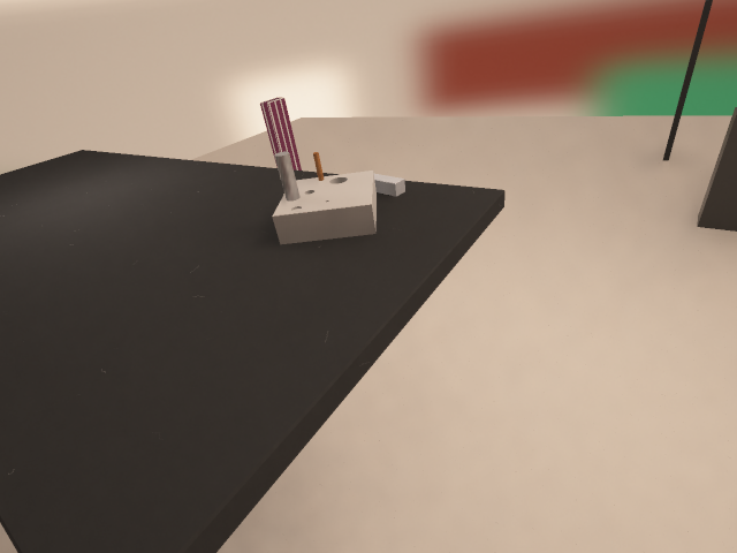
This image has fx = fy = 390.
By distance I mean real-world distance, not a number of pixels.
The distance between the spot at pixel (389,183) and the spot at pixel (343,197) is 113 mm.
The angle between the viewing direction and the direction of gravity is 57 deg.
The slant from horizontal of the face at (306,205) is 1 deg.
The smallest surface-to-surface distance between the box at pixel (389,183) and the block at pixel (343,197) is 10 mm.
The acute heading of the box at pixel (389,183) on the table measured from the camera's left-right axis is 43 deg.
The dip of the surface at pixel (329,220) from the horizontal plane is 90 deg.
